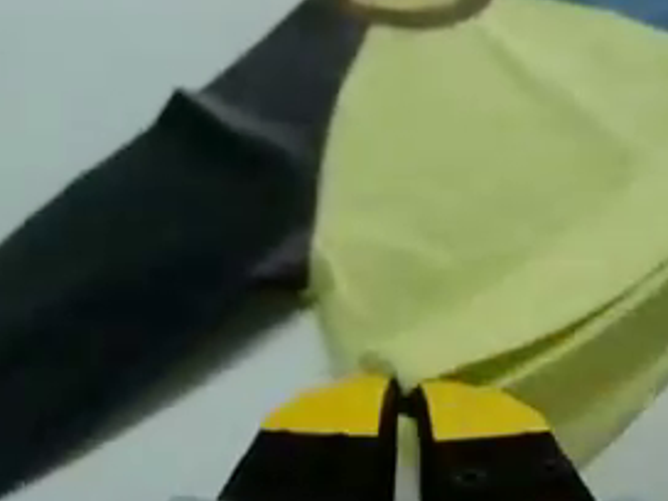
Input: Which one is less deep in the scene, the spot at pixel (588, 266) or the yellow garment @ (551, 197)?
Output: spot at pixel (588, 266)
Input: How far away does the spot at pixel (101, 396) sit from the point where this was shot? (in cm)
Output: 19.7
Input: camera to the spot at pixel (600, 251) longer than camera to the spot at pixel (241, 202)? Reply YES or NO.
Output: NO
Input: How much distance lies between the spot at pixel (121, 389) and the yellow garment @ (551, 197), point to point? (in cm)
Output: 21.7
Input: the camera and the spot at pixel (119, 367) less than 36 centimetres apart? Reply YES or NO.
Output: YES
